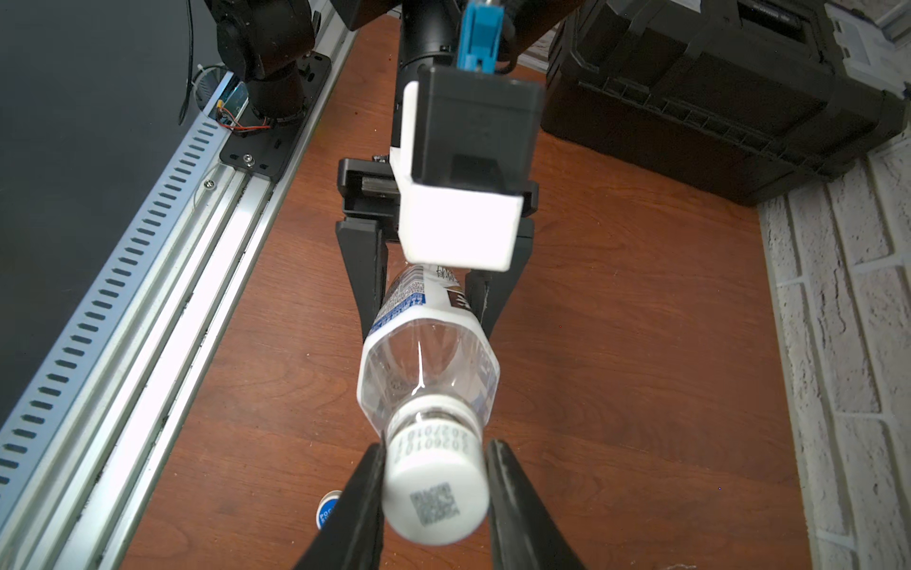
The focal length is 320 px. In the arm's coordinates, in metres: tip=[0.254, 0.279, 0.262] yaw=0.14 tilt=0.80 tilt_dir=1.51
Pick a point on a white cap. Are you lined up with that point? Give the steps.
White cap: pixel (434, 481)
Where the gripper would land if it went straight down: (441, 462)
Gap right in the image ≈ -0.004 m
Gap up in the image ≈ -0.001 m
Image right, in the arm's axes = (cos(yaw), sin(yaw)) = (cos(0.14), sin(0.14)) = (0.990, 0.140)
Image up, in the arm's axes = (-sin(yaw), cos(yaw)) = (-0.140, 0.990)
Move = gap right × image right + gap up × image up = -0.004 × (0.990, 0.140) + (-0.001) × (-0.140, 0.990) = (-0.004, -0.002) m
Target = tip + move = (0.254, 0.279) + (-0.004, -0.002) = (0.250, 0.277) m
Length of the move = √((-0.004)² + (-0.002)²) = 0.004 m
Lined up (within 0.02 m)? 0.004 < 0.02, so yes
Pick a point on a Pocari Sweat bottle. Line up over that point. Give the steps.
Pocari Sweat bottle: pixel (428, 376)
Where the gripper would land if it went straight down: (441, 462)
Gap right in the image ≈ -0.004 m
Gap up in the image ≈ 0.023 m
Image right, in the arm's axes = (cos(yaw), sin(yaw)) = (cos(0.14), sin(0.14)) = (0.990, 0.140)
Image up, in the arm's axes = (-sin(yaw), cos(yaw)) = (-0.140, 0.990)
Move = gap right × image right + gap up × image up = -0.004 × (0.990, 0.140) + 0.023 × (-0.140, 0.990) = (-0.007, 0.022) m
Target = tip + move = (0.254, 0.279) + (-0.007, 0.022) = (0.247, 0.301) m
Length of the move = √((-0.007)² + 0.022²) = 0.023 m
Lined up before the move (within 0.02 m)? 0.023 ≥ 0.02, so no
